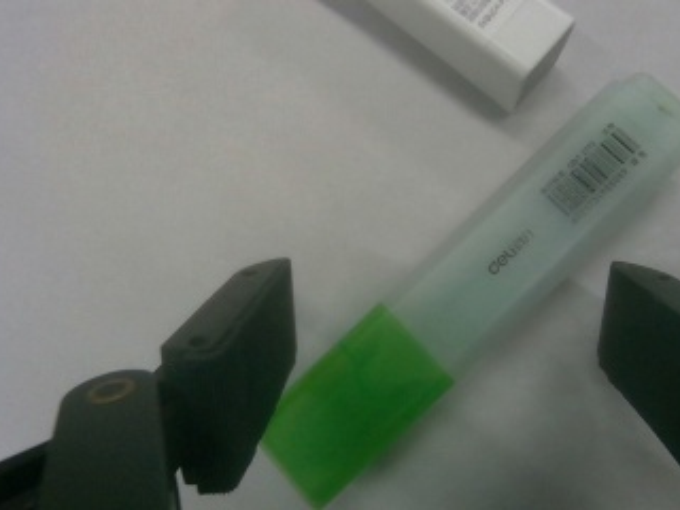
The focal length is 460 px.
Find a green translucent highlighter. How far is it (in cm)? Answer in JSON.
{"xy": [487, 277], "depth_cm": 9.8}
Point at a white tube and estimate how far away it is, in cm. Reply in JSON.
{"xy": [487, 37], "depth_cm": 10.2}
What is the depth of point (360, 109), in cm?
12.4
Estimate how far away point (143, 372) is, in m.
0.063
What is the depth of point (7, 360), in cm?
12.1
